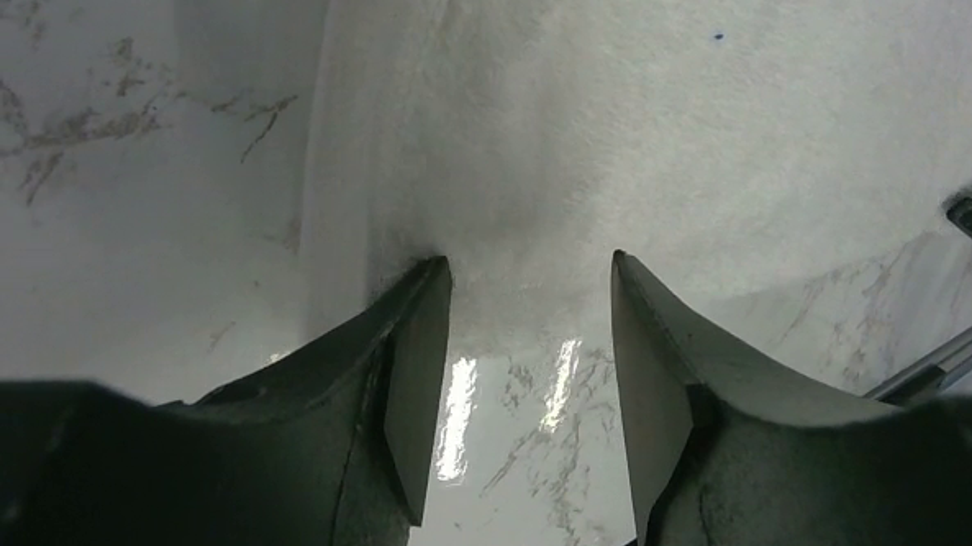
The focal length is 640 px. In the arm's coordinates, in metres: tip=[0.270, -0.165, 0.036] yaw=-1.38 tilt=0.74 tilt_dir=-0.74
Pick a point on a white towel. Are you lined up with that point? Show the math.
White towel: pixel (708, 35)
Going straight down, the gripper lands at: (471, 230)
Error right in the image ≈ 0.079 m
Error up in the image ≈ 0.041 m
Image right, in the arm's axes = (cos(yaw), sin(yaw)) = (cos(-1.38), sin(-1.38)) = (0.190, -0.982)
Image up, in the arm's axes = (-sin(yaw), cos(yaw)) = (0.982, 0.190)
Move = error right × image right + error up × image up = 0.079 × (0.190, -0.982) + 0.041 × (0.982, 0.190) = (0.055, -0.070) m
New position = tip + move = (0.270, -0.165) + (0.055, -0.070) = (0.325, -0.235) m
Length of the move = √(0.055² + (-0.070)²) = 0.089 m
Lined up (within 0.02 m)? 0.089 ≥ 0.02, so no
